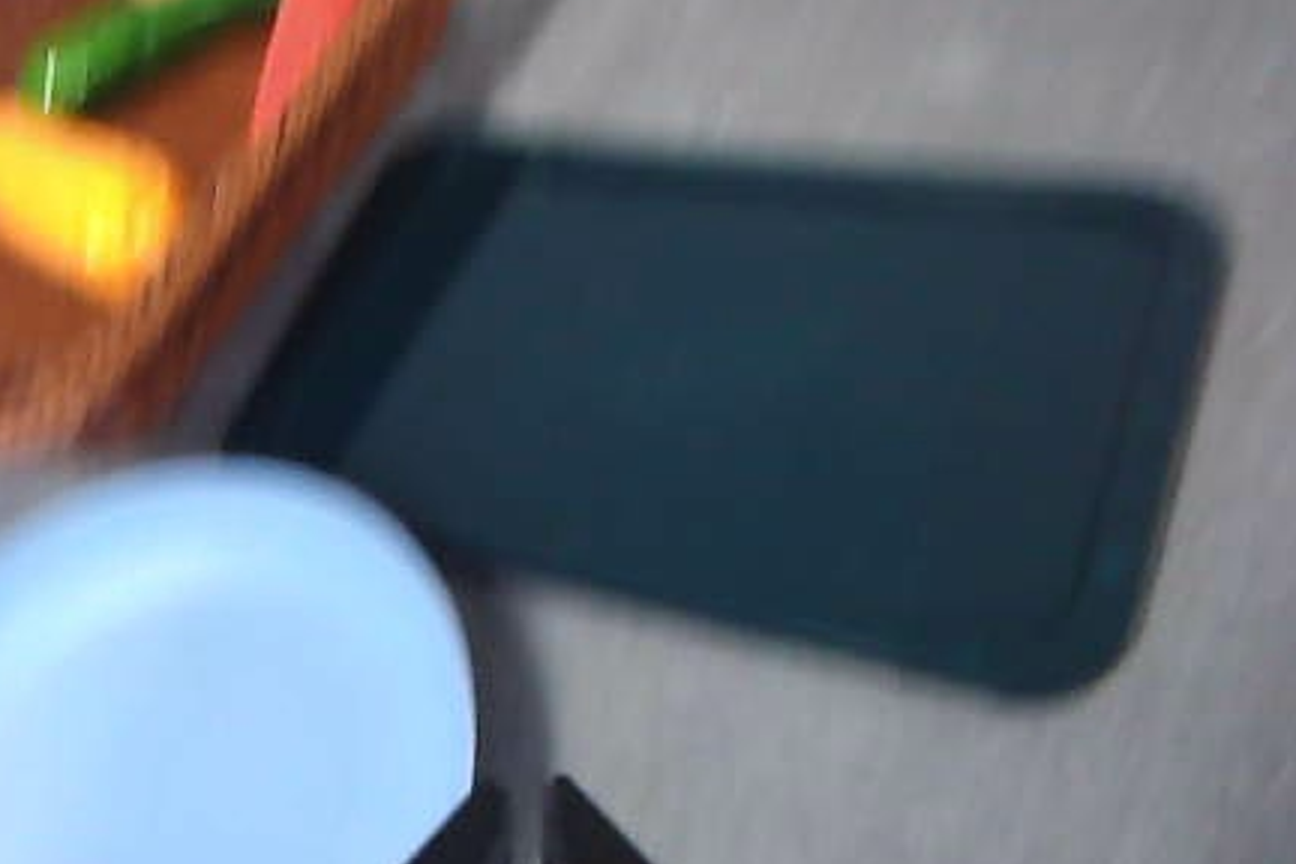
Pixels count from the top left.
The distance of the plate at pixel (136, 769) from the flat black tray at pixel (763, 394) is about 8 inches.
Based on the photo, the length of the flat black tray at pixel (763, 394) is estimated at 11 inches.
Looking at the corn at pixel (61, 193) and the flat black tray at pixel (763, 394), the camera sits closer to the flat black tray.
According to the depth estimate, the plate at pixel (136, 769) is 15 inches from the camera.
